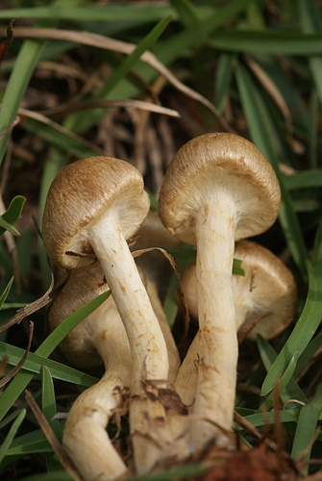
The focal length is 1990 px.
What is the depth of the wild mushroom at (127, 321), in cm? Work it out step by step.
Edge pixels: (87, 157), (125, 472)
Physical size ≈ 10.4 cm
Size in the image = √((125 - 87)² + (472 - 157)²) = 317 px
Depth = focal length × physical size / size in the image = 1990 × 10.4 / 317 = 65.3 cm
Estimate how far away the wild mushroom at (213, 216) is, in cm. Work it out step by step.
Edge pixels: (218, 133), (218, 437)
Physical size ≈ 9.9 cm
Size in the image = 437 - 133 = 304 px
Depth = focal length × physical size / size in the image = 1990 × 9.9 / 304 = 64.8 cm
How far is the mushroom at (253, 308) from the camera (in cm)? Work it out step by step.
Edge pixels: (176, 381), (296, 284)
Physical size ≈ 5.2 cm
Size in the image = √((296 - 176)² + (381 - 284)²) = 154 px
Depth = focal length × physical size / size in the image = 1990 × 5.2 / 154 = 67.2 cm
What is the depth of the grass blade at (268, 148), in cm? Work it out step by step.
Edge pixels: (242, 64), (305, 278)
Physical size ≈ 7.8 cm
Size in the image = √((305 - 242)² + (278 - 64)²) = 223 px
Depth = focal length × physical size / size in the image = 1990 × 7.8 / 223 = 69.6 cm
